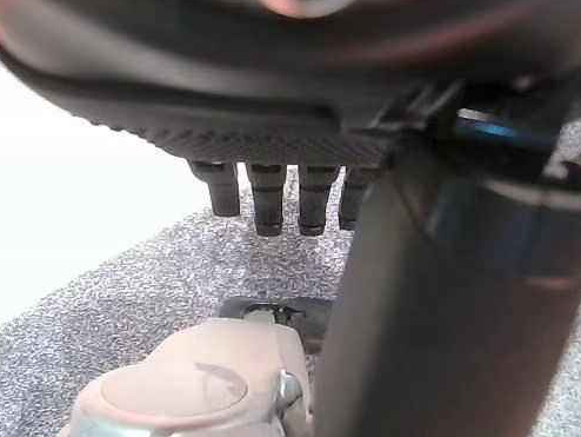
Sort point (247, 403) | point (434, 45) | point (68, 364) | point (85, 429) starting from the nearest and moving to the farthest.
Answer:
point (434, 45)
point (85, 429)
point (247, 403)
point (68, 364)

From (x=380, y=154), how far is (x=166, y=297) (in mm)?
458

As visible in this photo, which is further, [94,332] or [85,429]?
[94,332]

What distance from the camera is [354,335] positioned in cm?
6.7

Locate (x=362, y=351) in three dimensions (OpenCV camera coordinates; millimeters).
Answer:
(14, 25, 65)

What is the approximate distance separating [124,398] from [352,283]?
0.14m

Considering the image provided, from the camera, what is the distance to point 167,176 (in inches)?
20.19

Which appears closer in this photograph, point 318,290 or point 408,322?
point 408,322

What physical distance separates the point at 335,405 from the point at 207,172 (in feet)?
0.38

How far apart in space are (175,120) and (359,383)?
61mm

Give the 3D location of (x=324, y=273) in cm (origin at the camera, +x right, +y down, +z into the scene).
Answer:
(4.7, 7.8, 49.4)

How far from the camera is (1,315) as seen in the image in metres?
0.46

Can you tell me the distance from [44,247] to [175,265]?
180 mm

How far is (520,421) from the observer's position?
60 mm

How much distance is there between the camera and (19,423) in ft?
1.40

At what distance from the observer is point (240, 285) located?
48.4 centimetres

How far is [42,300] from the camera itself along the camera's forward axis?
1.523 ft

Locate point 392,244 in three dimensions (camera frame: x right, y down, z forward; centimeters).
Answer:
(1.7, 0.5, 6.1)

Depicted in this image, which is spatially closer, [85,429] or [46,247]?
[85,429]

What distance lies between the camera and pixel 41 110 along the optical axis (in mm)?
525

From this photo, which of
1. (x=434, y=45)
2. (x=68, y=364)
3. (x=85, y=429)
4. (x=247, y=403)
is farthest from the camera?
(x=68, y=364)

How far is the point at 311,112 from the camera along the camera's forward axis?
0.06 meters

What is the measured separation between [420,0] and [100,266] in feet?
1.71
